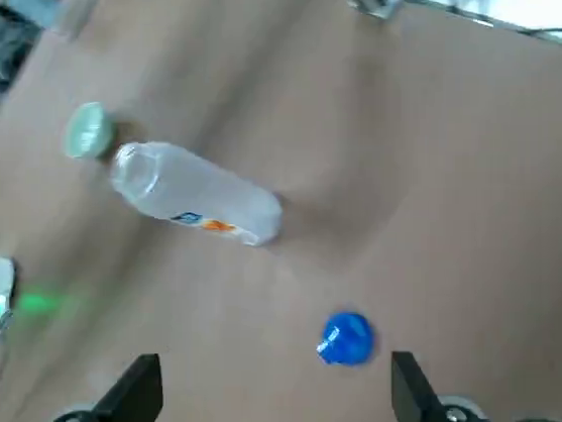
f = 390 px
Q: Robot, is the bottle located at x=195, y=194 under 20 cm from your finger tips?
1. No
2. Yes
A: 1.
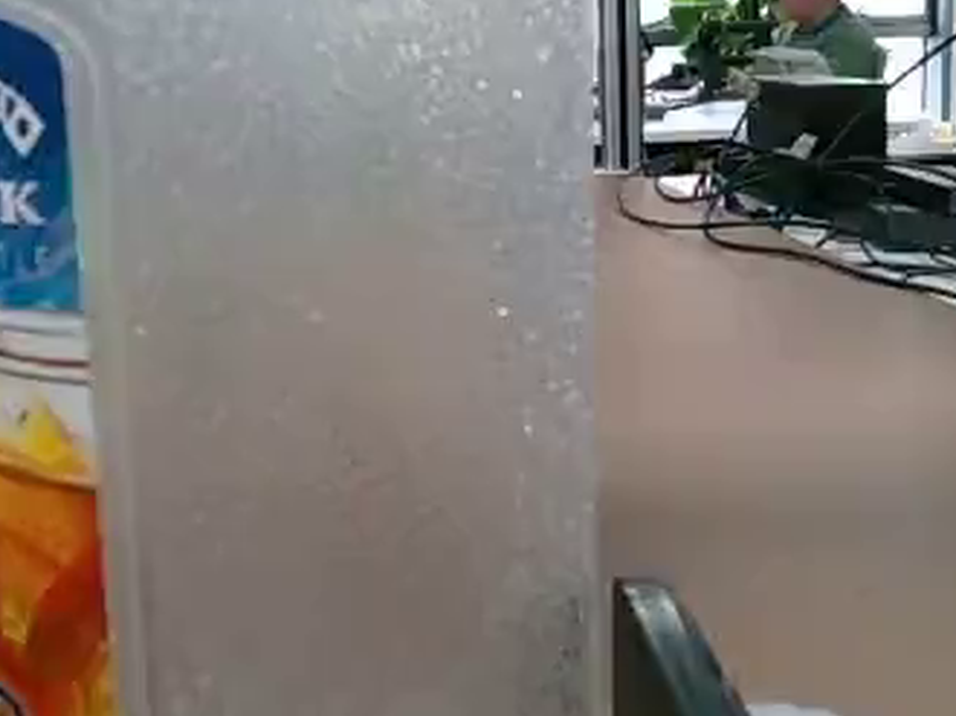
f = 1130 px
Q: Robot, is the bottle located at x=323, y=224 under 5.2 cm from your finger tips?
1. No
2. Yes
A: 1.
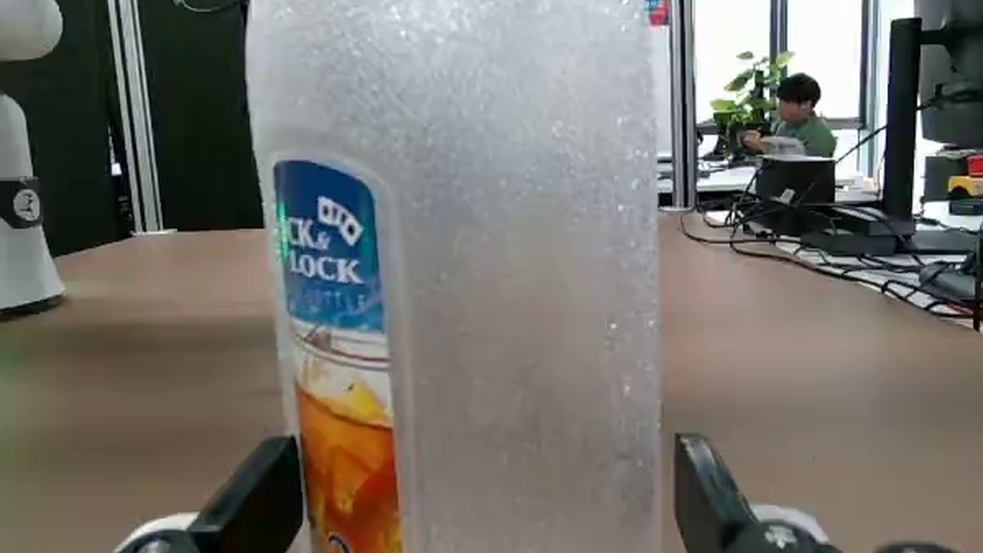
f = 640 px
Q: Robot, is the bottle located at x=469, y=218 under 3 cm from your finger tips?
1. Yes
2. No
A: 2.
